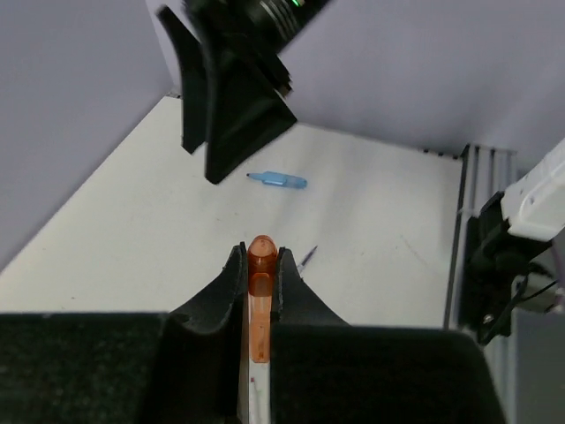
Comparing how far pixel 523,193 and pixel 93,157 are from the camera, the nearer is pixel 523,193.
Given pixel 163,80 and pixel 518,48, the farther one from the lens is pixel 163,80.
The depth of pixel 427,253 is 57 centimeters.
Pixel 311,64 lies at roughly 70 centimeters from the camera.
